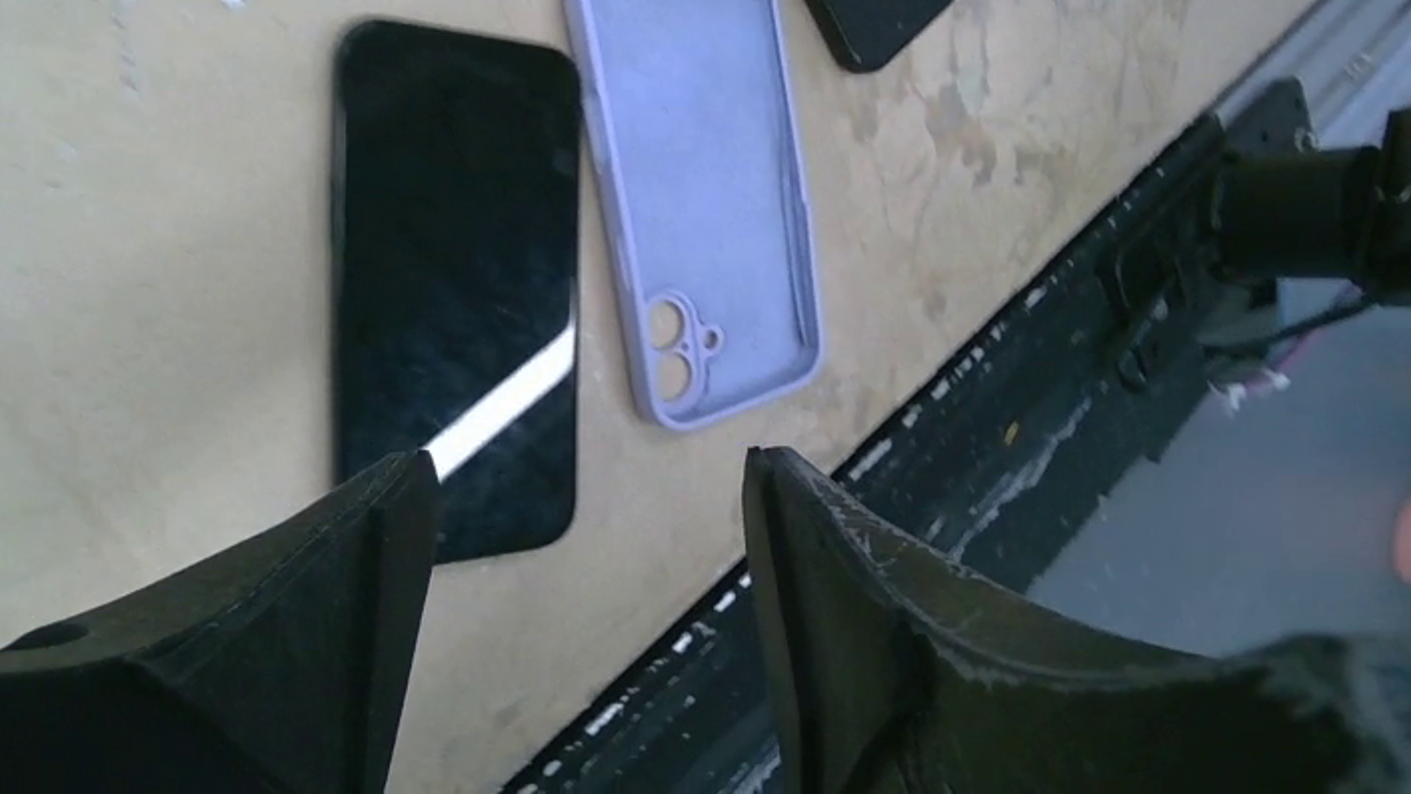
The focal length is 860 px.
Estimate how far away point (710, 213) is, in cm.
28.4
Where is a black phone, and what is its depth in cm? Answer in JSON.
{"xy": [458, 103], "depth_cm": 23.3}
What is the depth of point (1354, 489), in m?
0.55
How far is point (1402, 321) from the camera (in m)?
0.57
